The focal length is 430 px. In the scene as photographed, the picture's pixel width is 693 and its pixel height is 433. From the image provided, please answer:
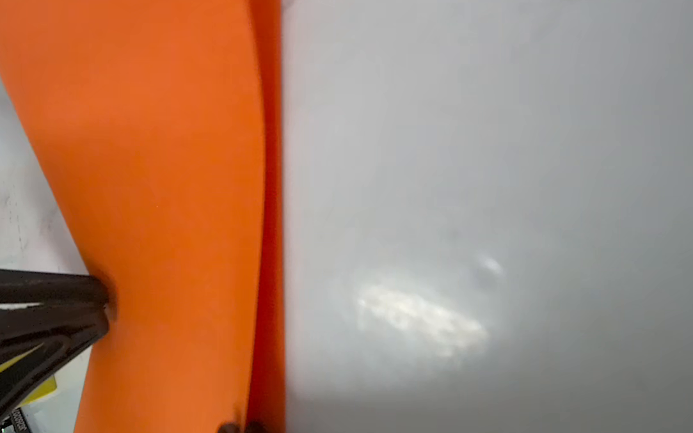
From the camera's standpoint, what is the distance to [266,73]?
0.066 m

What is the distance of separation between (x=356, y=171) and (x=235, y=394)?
2.19 inches

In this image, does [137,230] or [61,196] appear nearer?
[137,230]

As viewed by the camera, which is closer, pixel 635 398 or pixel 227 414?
pixel 635 398

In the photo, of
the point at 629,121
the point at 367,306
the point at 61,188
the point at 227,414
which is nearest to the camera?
the point at 629,121

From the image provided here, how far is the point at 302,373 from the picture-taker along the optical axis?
0.081m

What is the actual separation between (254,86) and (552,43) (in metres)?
0.039

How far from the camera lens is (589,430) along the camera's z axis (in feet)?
0.177

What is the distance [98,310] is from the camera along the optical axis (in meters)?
0.127

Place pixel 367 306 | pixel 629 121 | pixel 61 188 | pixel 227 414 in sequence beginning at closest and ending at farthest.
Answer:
1. pixel 629 121
2. pixel 367 306
3. pixel 227 414
4. pixel 61 188

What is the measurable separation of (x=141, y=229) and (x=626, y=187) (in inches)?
3.57

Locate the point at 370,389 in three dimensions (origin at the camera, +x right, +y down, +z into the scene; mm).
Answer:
(3, 26, 72)

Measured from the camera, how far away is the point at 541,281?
0.174ft

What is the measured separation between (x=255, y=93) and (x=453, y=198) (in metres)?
0.033

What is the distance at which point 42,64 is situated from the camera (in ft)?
0.316

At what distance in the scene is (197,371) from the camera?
0.098 meters

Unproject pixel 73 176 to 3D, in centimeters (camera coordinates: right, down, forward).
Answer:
(-7.9, -1.1, 10.9)

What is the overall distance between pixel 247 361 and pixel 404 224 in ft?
0.149

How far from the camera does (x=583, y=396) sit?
0.054m

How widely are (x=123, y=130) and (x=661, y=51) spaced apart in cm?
8.8

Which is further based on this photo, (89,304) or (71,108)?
(89,304)

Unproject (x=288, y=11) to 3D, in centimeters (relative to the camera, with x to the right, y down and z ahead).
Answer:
(-0.9, -2.9, 6.3)

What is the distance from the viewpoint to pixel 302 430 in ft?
0.279
